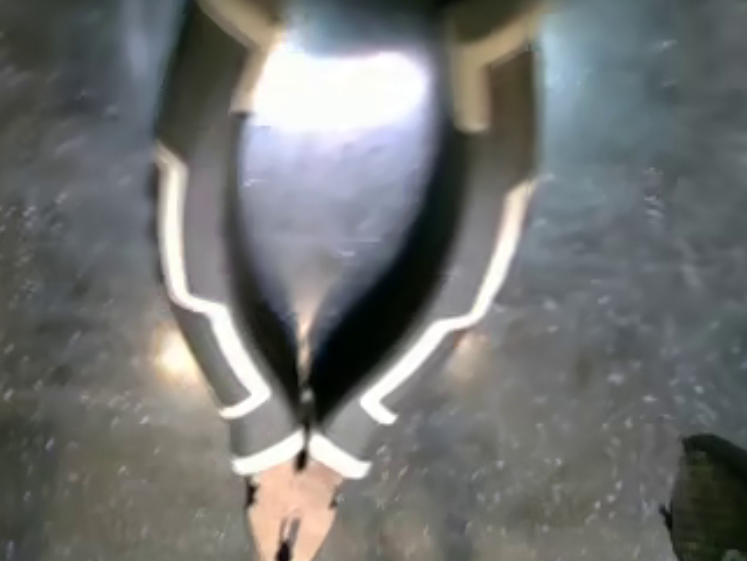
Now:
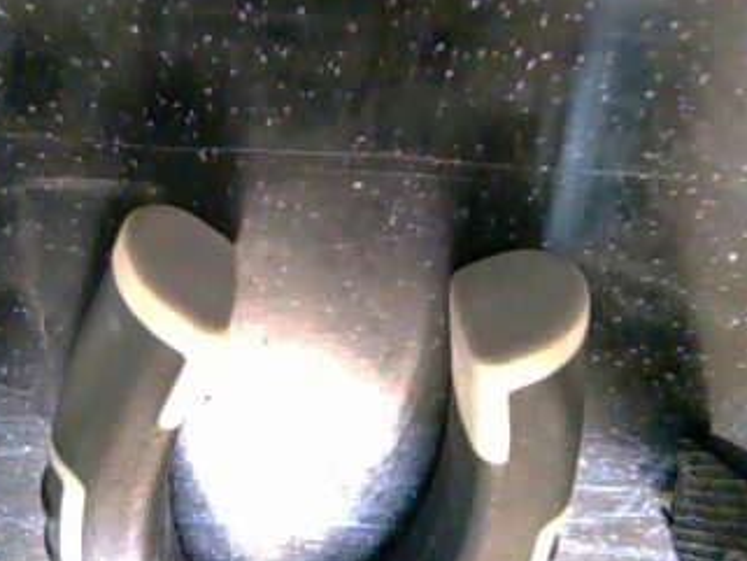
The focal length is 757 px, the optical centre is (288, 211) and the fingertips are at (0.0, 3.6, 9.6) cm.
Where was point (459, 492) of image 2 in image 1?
[454, 179]
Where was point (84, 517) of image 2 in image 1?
[186, 192]
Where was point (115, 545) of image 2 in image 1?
[204, 219]
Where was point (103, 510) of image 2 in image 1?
[198, 183]
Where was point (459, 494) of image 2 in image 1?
[454, 181]
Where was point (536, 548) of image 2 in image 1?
[509, 208]
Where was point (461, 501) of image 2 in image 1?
[456, 184]
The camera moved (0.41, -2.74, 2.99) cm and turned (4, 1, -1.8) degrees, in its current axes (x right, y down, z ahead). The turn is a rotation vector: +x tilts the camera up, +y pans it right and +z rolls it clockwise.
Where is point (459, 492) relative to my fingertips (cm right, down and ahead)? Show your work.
Match in image 1: (454, 179)
Lens distortion: small
Without the rotation = (454, 179) rotated by (-4, -1, 1.8) degrees = (440, 237)
Parallax in y = 237 - 492 = -255 px
Pixels from centre = 237 - 211 = 26 px
Depth = (focal length * move down - pixels from centre * move ahead) / parallax = (757 * (-2.74) - 26 * 2.99) / (-255) = (-2074.18 - 77.74) / (-255) = -2151.92 / (-255) = 8.4 cm
Right of the camera = (x - centre x) * depth / focal length = (459 - 288) * 8.4 / 757 = 1.9 cm
Down from the camera = (y - centre y) * depth / focal length = (492 - 211) * 8.4 / 757 = 3.1 cm
Offset = (right, down, depth) - fingertips = (1.9, 3.1, 8.4) - (0.0, 3.6, 9.6) = (1.9, -0.5, -1.2) cm
Between the fingers? yes
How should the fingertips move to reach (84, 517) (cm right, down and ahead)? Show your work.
Match in image 1: (186, 192)
Lens distortion: small
Without the rotation = (186, 192) rotated by (-4, -1, 1.8) degrees = (172, 241)
Parallax in y = 241 - 517 = -276 px
Pixels from centre = 241 - 211 = 30 px
Depth = (focal length * move down - pixels from centre * move ahead) / parallax = (757 * (-2.74) - 30 * 2.99) / (-276) = (-2074.18 - 89.7) / (-276) = -2163.88 / (-276) = 7.8 cm
Right of the camera = (x - centre x) * depth / focal length = (84 - 288) * 7.8 / 757 = -2.1 cm
Down from the camera = (y - centre y) * depth / focal length = (517 - 211) * 7.8 / 757 = 3.2 cm
Offset = (right, down, depth) - fingertips = (-2.1, 3.2, 7.8) - (0.0, 3.6, 9.6) = (-2.1, -0.4, -1.8) cm
Between the fingers? maybe
